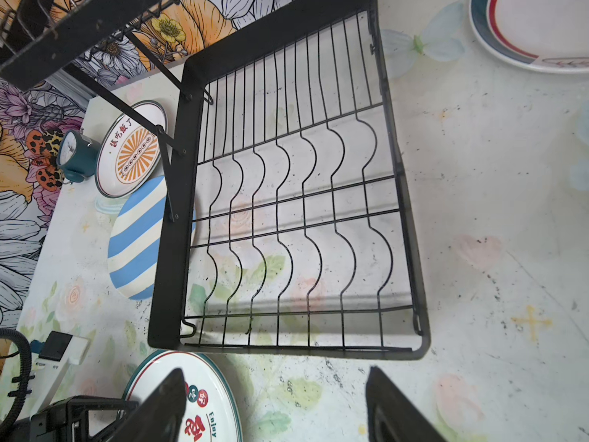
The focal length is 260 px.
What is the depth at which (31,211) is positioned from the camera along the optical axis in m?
0.57

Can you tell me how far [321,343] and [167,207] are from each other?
0.800 feet

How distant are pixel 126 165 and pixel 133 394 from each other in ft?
1.29

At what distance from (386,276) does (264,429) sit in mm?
207

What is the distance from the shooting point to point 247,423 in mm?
279

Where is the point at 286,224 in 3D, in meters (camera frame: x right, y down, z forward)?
(-0.011, 0.006, 0.324)

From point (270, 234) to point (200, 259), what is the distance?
120 mm

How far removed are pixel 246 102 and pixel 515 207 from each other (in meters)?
0.36

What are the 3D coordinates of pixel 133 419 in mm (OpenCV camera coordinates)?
(-44, 50, 64)

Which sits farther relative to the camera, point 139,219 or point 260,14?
point 260,14

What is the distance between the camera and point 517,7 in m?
0.31

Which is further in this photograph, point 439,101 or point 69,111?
point 69,111

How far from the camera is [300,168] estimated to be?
0.34 metres

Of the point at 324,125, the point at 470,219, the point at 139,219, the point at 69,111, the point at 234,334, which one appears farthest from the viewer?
the point at 69,111

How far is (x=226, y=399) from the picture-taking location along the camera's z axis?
28.3 centimetres

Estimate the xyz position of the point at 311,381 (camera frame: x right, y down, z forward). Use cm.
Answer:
(1.8, 16.2, 27.0)

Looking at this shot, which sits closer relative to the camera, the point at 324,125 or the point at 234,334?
the point at 234,334

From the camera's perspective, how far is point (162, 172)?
46.0 cm

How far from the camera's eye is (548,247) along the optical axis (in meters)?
0.24

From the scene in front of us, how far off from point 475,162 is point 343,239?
15.1 centimetres

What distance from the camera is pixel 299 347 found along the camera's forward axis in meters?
0.26

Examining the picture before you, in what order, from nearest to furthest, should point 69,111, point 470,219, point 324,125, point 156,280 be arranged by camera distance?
point 470,219, point 156,280, point 324,125, point 69,111

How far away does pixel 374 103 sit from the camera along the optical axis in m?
0.34
